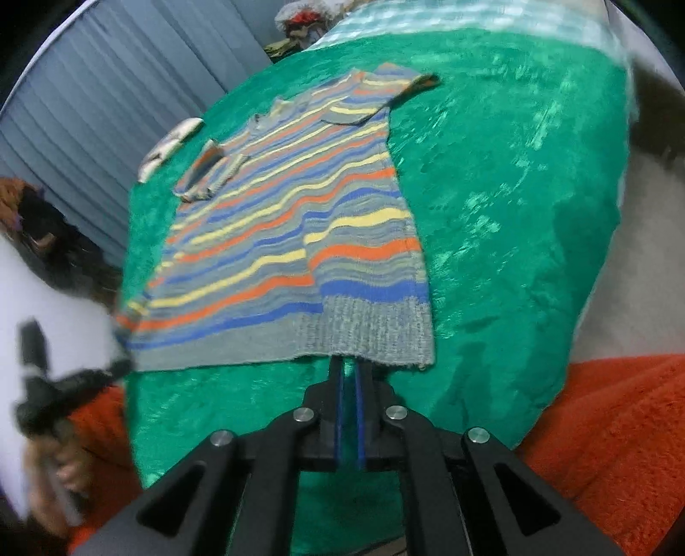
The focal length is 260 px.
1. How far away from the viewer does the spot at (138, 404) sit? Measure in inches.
8.2 inches
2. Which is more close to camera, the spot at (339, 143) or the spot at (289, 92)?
The spot at (339, 143)
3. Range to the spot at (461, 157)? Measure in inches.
7.4 inches
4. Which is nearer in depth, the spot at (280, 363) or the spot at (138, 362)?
The spot at (280, 363)
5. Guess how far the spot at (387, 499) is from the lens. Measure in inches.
4.1 inches
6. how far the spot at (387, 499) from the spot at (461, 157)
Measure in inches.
9.8 inches
